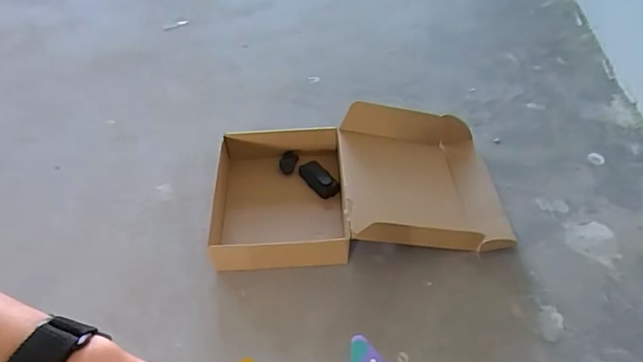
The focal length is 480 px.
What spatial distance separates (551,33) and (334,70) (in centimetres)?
72.4

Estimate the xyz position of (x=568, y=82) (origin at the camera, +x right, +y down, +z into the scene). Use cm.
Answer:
(66.4, -26.4, 128.4)

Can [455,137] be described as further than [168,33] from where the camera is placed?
No

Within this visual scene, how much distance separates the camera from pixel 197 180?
1075mm

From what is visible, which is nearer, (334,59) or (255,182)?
(255,182)

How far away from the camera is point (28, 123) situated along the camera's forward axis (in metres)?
1.265

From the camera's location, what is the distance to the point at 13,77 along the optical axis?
1392 mm

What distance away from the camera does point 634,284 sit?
0.872 meters

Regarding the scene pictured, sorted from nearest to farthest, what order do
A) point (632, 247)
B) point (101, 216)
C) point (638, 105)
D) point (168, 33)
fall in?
point (632, 247) < point (101, 216) < point (638, 105) < point (168, 33)

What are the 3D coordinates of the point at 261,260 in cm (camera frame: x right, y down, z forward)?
(-11.4, 15.1, 90.9)

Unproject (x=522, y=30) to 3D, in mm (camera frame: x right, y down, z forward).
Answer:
(641, -478, 1521)

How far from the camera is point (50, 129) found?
119.9cm

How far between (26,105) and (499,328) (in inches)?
51.21

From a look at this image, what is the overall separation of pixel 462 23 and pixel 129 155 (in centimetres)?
107.8

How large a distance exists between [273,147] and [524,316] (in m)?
0.615

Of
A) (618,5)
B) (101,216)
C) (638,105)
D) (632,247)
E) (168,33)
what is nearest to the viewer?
(632,247)

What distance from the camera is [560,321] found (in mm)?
836

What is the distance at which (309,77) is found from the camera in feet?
4.221

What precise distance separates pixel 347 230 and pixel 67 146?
73.1 centimetres

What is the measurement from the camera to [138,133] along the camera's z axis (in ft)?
3.819

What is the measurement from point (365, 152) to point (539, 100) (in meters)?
0.528

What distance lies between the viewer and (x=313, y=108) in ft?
3.999

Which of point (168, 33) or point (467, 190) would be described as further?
point (168, 33)
